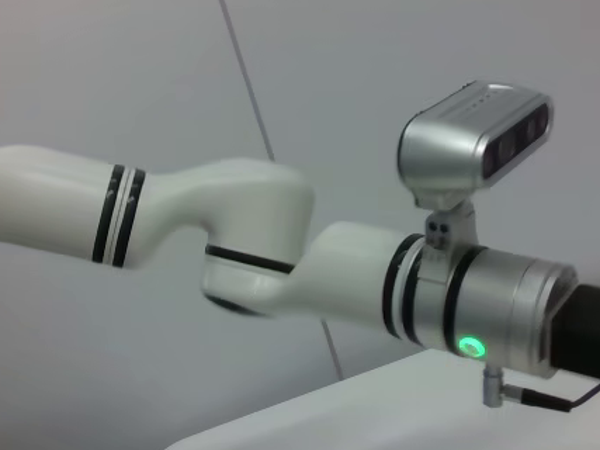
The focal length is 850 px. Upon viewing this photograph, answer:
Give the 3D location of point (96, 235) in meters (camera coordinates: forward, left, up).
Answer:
(0.523, 0.124, -0.006)

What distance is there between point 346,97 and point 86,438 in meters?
0.423

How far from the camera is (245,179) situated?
530 millimetres

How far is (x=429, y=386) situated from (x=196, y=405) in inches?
9.39

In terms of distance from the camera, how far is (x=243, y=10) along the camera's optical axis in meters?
0.818

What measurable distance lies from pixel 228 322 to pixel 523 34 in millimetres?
413

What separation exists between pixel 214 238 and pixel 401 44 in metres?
0.389

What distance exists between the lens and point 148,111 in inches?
32.32

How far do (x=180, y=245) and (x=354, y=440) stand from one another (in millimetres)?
259

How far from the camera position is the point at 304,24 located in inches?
32.55

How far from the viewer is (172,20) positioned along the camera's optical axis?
81.1cm

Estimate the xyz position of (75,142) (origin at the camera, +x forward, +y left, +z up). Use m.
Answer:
(0.817, 0.213, 0.078)

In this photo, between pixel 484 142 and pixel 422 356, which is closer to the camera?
pixel 484 142

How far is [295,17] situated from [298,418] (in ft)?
1.256

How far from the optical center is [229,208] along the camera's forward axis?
530 millimetres

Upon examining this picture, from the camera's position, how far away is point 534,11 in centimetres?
85.1

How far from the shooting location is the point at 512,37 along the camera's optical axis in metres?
0.852

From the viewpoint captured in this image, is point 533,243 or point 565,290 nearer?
point 565,290

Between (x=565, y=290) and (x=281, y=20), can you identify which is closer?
(x=565, y=290)

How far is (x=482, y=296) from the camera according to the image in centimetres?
44.8

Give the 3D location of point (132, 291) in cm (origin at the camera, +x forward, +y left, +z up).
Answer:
(83.1, 16.2, -6.5)
